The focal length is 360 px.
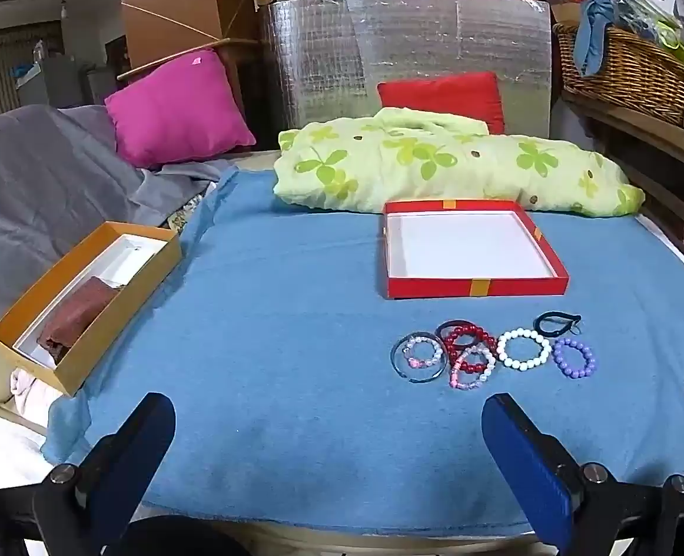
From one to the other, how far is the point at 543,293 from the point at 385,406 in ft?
0.924

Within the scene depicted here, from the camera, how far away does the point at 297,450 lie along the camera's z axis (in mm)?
326

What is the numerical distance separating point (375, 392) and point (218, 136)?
82.5 cm

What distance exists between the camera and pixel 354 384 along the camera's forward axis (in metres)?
0.378

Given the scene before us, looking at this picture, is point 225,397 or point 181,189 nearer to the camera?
point 225,397

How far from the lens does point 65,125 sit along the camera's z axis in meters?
0.685

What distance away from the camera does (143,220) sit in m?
0.738

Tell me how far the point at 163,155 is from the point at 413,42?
0.881m

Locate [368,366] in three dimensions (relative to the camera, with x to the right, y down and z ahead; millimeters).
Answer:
(30, 99, 395)

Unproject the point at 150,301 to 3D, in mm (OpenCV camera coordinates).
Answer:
(-320, 37, 545)

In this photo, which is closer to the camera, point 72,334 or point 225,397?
point 225,397

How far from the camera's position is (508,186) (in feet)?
2.102

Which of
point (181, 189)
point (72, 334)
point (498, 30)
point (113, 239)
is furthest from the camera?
point (498, 30)

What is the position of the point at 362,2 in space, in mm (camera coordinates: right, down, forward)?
(82, -927, 953)

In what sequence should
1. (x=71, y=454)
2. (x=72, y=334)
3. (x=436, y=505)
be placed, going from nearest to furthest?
(x=436, y=505) < (x=71, y=454) < (x=72, y=334)

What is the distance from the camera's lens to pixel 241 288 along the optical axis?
0.544 metres

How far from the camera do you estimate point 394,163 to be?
0.680 m

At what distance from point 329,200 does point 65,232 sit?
561 millimetres

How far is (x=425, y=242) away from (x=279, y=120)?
916 millimetres

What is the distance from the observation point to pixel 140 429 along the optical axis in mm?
79

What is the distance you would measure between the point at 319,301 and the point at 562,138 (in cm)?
121.5

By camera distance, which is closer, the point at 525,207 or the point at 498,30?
the point at 525,207

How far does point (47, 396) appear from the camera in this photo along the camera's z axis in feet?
1.285
